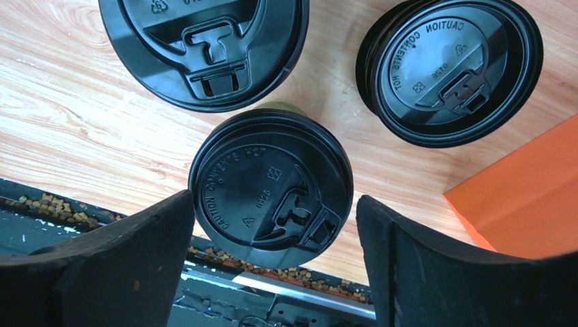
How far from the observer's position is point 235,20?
0.119m

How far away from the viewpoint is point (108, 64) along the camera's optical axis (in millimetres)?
236

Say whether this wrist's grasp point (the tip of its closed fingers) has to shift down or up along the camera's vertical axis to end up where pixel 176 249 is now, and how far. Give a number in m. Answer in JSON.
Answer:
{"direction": "down", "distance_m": 0.020}

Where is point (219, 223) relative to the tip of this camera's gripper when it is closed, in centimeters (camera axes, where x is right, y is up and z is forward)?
(-2.9, -1.4, 0.5)

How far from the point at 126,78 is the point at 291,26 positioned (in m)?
0.183

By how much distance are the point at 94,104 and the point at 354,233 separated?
0.269 m

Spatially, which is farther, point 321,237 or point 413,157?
point 413,157

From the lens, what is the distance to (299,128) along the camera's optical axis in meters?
0.139

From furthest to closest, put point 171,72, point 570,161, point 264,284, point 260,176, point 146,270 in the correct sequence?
point 264,284 > point 570,161 > point 260,176 > point 171,72 > point 146,270

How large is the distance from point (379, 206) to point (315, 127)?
4.8cm

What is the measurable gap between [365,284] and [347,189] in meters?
0.226

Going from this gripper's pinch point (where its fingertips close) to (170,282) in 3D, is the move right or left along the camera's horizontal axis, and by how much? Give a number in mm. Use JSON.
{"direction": "left", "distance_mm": 41}

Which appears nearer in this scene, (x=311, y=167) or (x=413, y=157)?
(x=311, y=167)

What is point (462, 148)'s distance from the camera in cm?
26.3

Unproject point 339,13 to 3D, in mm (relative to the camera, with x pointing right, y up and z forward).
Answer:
(40, 113, 222)

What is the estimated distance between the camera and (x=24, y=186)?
295mm

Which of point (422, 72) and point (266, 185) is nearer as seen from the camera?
point (266, 185)

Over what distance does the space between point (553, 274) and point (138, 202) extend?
306mm

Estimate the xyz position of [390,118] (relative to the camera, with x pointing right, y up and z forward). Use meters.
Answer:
(0.071, 0.029, 0.199)

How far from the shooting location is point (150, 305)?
0.102 metres

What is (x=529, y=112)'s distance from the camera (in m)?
0.251

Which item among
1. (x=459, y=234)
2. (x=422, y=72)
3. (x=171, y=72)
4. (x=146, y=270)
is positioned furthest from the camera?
(x=459, y=234)

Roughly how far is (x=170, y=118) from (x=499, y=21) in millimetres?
243

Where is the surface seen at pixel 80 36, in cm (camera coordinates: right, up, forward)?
(-16.2, 9.9, 22.8)

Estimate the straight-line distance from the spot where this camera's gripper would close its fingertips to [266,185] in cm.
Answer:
0.8

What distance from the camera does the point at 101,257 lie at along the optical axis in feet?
0.249

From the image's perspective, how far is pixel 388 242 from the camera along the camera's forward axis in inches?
3.85
